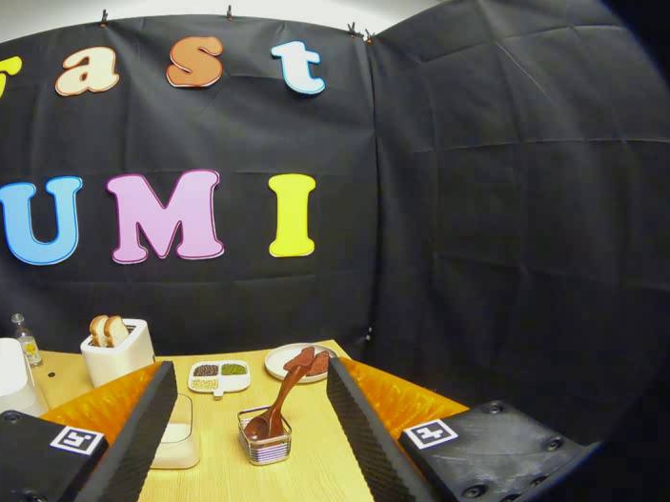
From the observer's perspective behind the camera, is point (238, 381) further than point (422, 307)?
No

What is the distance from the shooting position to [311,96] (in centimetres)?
103.1

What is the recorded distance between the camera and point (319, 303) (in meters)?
1.114

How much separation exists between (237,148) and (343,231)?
0.506 m

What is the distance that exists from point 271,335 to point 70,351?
2.388 ft

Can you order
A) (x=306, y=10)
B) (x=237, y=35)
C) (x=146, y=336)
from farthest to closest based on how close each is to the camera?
(x=306, y=10)
(x=237, y=35)
(x=146, y=336)

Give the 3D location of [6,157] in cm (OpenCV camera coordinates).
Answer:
(-99.2, -32.6, 47.3)

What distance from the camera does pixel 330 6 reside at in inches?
43.76

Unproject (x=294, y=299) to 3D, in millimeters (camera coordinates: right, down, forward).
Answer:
(-136, 195, 1062)

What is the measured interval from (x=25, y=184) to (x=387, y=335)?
1.438 m

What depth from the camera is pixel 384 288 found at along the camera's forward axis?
1.186 metres

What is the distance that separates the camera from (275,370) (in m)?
0.747

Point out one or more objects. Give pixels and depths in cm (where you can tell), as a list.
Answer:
- white toaster [117, 350]: 50.9 cm
- wooden spoon [284, 394]: 44.2 cm
- small bottle [24, 338]: 46.5 cm
- table [246, 497]
- wire chopstick holder [269, 447]

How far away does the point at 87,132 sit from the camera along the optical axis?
2.081ft

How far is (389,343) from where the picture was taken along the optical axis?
1.152 m

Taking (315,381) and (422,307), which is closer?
(315,381)

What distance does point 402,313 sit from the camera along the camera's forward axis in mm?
1112

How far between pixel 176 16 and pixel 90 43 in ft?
1.189
